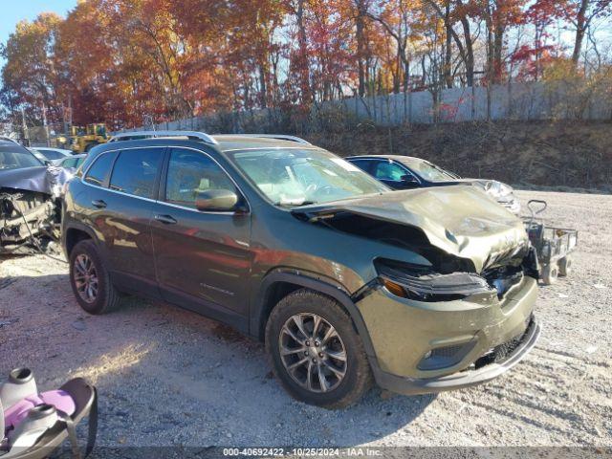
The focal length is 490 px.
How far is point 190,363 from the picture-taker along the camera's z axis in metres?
4.07

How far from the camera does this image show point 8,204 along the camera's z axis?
294 inches

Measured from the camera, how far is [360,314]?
9.79ft

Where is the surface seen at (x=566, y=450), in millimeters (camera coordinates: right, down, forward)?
(1540, 1308, 2895)

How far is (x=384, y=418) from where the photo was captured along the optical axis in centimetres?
326

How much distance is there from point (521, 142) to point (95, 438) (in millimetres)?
21225

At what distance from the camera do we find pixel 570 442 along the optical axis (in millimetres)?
2971

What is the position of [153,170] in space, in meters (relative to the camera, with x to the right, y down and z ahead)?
(-1.40, -0.54, 4.50)

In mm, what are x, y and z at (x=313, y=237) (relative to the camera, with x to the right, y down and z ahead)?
(47, 53, 3221)

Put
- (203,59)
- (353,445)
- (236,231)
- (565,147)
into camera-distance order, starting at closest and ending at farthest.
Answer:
(353,445) < (236,231) < (565,147) < (203,59)

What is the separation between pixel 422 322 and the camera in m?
2.82

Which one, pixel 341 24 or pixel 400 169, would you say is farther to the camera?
pixel 341 24

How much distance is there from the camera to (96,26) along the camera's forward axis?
113 feet

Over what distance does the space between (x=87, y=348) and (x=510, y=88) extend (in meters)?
22.6

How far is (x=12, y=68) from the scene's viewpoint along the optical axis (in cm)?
5056

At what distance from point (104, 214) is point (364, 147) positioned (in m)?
20.6

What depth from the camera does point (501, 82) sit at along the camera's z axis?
74.9 feet

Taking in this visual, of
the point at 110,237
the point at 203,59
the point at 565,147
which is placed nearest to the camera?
the point at 110,237

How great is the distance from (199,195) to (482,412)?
2.50 metres

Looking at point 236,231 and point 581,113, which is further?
point 581,113

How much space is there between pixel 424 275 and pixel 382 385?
716mm

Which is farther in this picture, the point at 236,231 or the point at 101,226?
the point at 101,226

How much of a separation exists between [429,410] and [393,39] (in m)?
25.2
